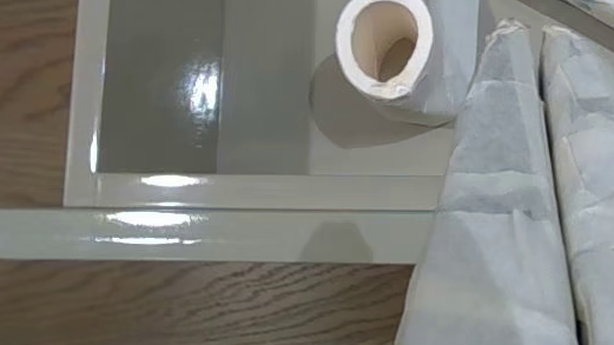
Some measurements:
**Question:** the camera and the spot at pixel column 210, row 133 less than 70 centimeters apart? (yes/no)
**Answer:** yes

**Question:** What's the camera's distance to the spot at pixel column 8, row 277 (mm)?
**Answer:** roughly 983 millimeters

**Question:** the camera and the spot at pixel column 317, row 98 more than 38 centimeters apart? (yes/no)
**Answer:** yes

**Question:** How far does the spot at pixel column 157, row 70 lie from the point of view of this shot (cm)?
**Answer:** roughly 42.7 centimeters

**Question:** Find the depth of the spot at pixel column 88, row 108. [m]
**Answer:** roughly 0.375 meters

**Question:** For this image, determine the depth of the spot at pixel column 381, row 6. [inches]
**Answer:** roughly 15.8 inches

